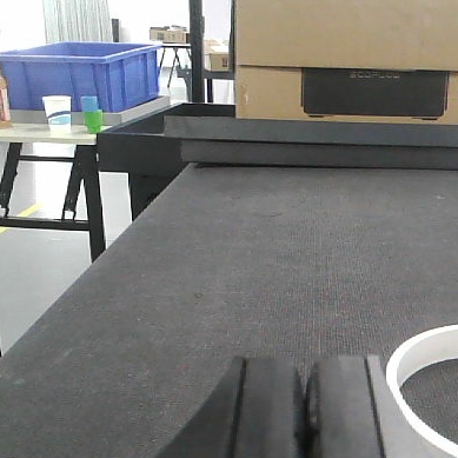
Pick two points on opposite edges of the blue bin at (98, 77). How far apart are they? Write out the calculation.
Physical size ~ 42.6 cm
Opposite edges: (3, 74), (158, 79)
Size in pixels = sqrt((158 - 3)**2 + (79 - 74)**2) = 155 px
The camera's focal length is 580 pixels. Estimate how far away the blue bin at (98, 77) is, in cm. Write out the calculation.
Depth = focal length * physical size / size in pixels = 580 * 42.6 / 155 = 159.4 cm
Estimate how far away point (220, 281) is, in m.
0.548
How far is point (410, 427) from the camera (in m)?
0.084
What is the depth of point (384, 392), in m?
0.092
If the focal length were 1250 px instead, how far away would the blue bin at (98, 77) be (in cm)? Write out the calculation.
Depth = focal length * physical size / size in pixels = 1250 * 42.6 / 155 = 343.5 cm
